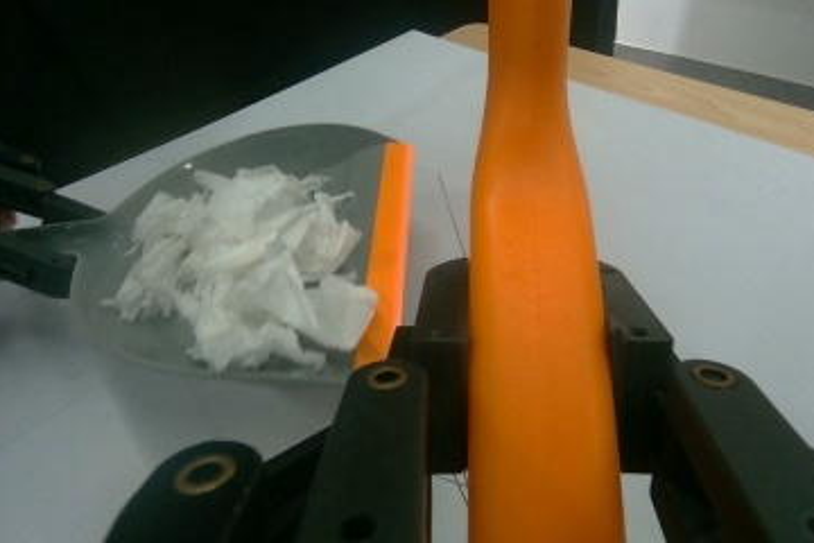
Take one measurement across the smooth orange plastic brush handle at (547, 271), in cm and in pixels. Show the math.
True span ≈ 2.2 cm
Edges: (473, 271), (598, 271)
Apparent span = 598 − 473 = 125 px
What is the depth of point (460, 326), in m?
0.082
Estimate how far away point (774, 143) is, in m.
0.385
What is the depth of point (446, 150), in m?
0.394
